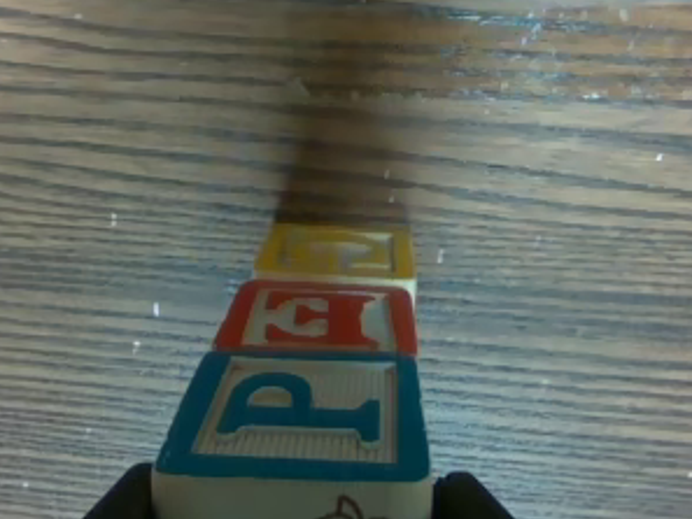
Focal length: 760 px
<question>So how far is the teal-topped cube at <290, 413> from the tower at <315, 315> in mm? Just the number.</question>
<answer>30</answer>
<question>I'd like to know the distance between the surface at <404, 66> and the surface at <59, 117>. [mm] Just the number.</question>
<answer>74</answer>
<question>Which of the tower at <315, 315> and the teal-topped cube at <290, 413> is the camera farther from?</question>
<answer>tower</answer>
